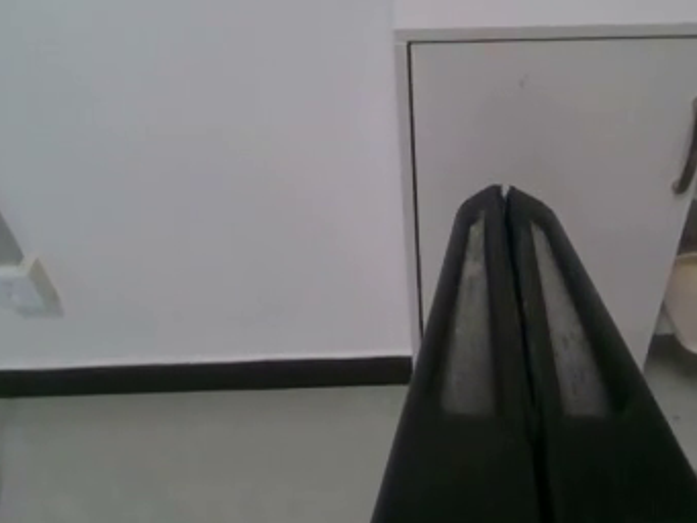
From the lens, the spot at (319, 70) is about 89.0 centimeters away.
As the crow flies, the spot at (340, 423) to the spot at (379, 423) is 7.2 centimeters.
The range from the camera to the spot at (379, 423) is 125.9 centimeters.
Of the spot at (313, 513) and the spot at (520, 43), the camera is farther from the spot at (313, 513).
The spot at (340, 423) appears at a camera distance of 127.1 centimeters.
The spot at (291, 419) appears at a camera distance of 128.7 centimeters.
